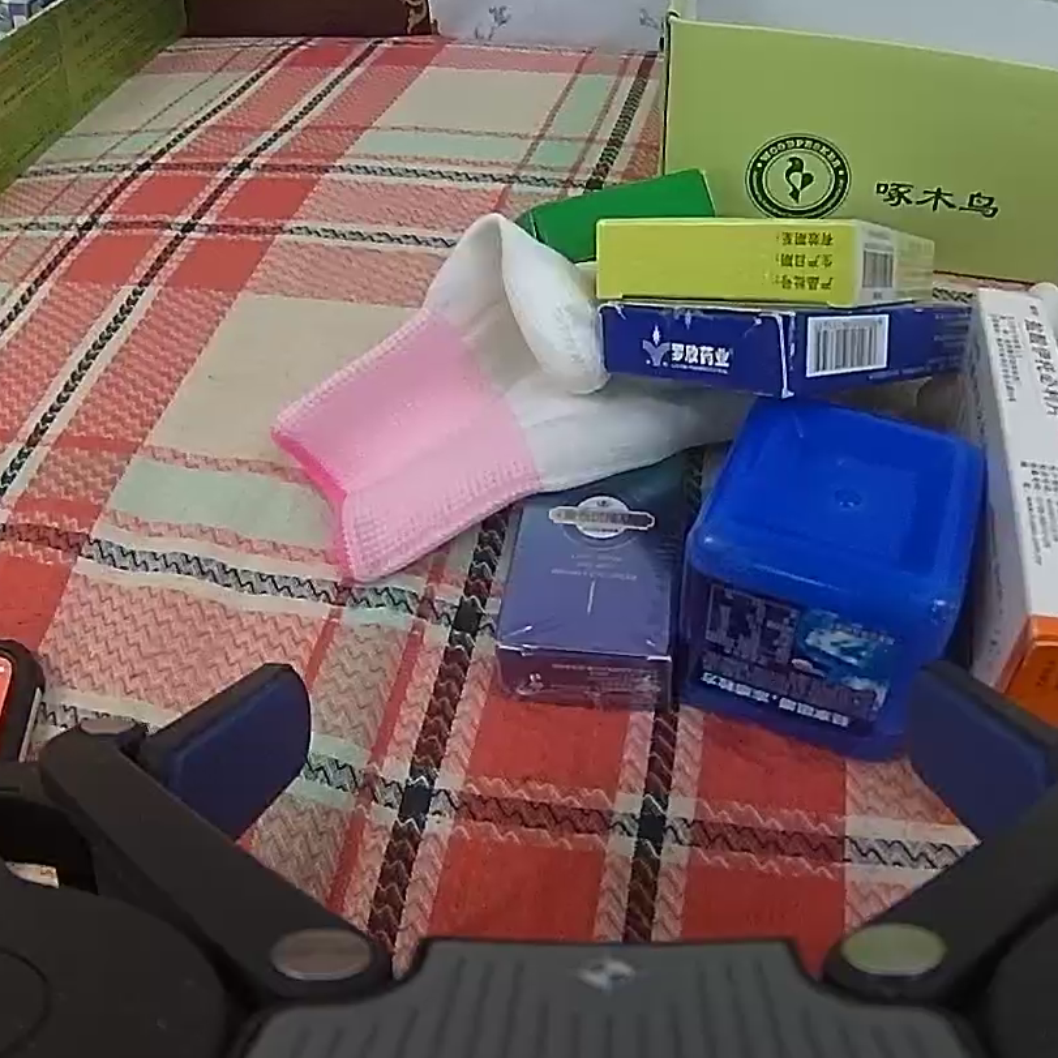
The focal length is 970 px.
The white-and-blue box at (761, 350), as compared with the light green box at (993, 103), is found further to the left in the image.
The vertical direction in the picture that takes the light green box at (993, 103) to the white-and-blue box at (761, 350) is down.
